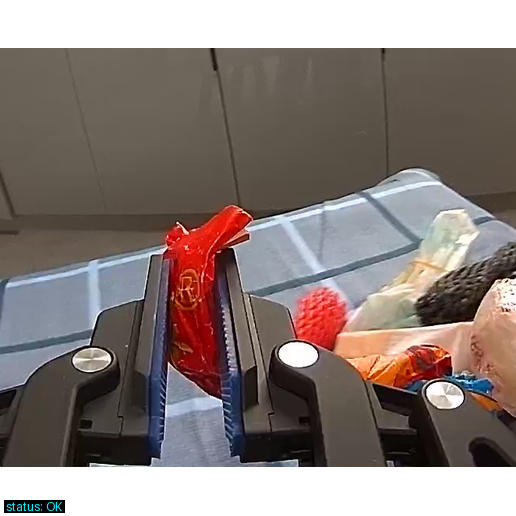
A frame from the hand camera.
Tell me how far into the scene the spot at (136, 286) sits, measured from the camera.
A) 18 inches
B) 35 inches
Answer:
A) 18 inches
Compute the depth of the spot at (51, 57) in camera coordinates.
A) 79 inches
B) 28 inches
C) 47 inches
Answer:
C) 47 inches
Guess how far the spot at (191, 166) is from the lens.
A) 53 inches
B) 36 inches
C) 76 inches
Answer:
A) 53 inches
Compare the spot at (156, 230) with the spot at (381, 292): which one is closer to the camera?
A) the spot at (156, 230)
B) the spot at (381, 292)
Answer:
B) the spot at (381, 292)
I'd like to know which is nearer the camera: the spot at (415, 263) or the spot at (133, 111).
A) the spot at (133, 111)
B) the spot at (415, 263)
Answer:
B) the spot at (415, 263)
